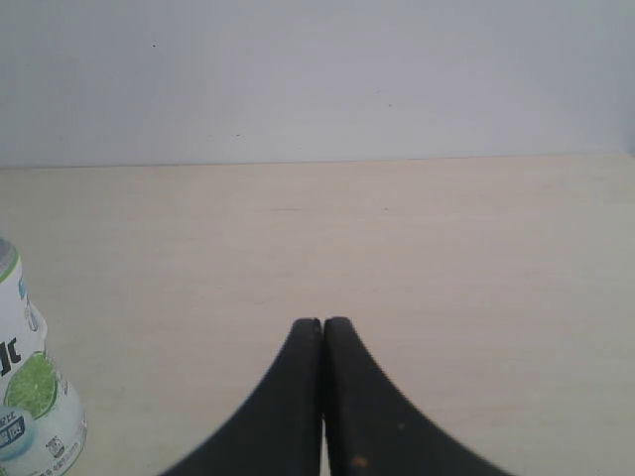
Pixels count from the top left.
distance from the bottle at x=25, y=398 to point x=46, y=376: 0.6 inches
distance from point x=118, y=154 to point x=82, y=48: 6.1 inches
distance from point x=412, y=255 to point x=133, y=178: 16.5 inches
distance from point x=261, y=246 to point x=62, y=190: 12.6 inches
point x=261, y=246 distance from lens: 21.8 inches
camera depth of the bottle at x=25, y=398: 10.8 inches
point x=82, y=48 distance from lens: 25.8 inches
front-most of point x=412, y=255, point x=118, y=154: Point x=412, y=255
